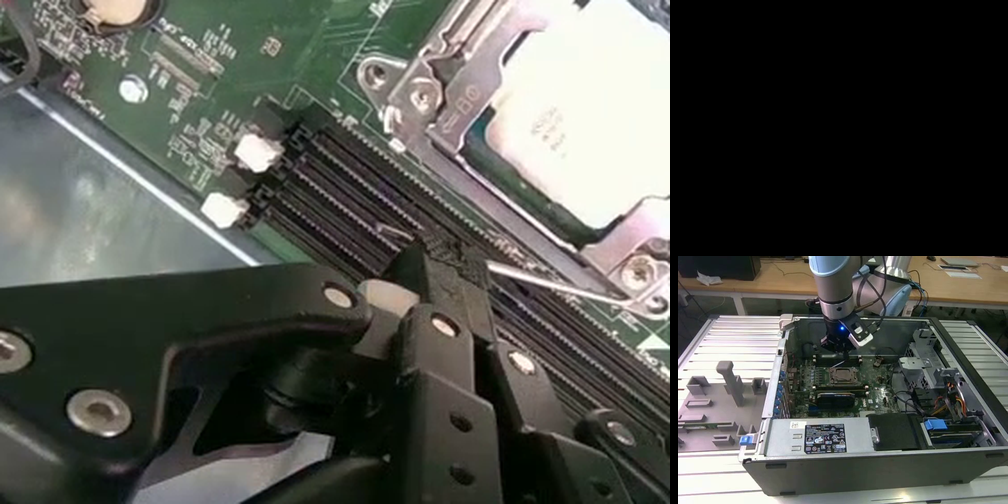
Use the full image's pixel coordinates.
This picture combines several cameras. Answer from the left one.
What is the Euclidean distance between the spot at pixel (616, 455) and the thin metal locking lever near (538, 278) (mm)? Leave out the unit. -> 87
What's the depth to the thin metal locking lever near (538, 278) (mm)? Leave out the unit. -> 188
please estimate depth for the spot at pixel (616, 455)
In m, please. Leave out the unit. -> 0.106
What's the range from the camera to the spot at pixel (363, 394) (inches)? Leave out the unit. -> 4.4
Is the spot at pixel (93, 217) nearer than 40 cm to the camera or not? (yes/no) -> Yes
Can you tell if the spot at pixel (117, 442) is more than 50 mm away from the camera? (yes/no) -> Yes
